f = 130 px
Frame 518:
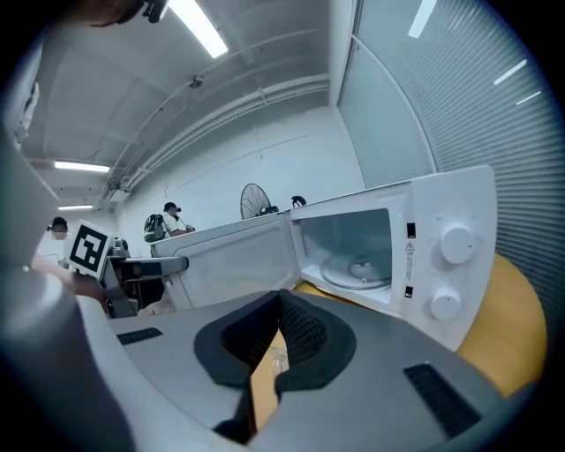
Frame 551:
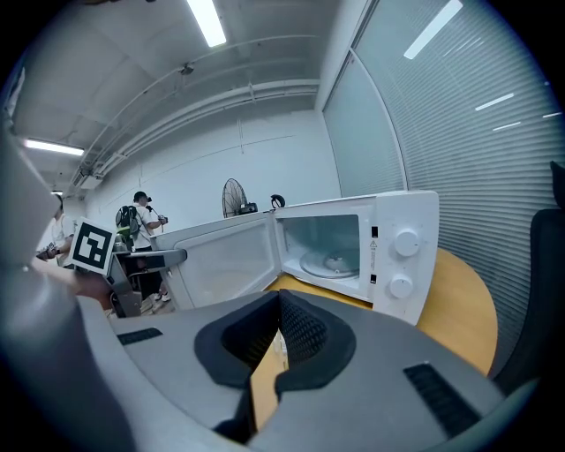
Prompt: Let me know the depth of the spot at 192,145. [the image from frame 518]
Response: It's roughly 2.35 metres from the lens.

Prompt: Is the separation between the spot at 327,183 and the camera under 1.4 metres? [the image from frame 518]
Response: No.

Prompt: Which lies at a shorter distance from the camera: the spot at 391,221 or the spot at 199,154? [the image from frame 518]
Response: I'd say the spot at 391,221.

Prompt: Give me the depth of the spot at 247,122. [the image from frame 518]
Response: It's about 2.08 metres away.

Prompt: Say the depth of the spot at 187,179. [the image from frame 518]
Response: Looks like 2.44 metres.

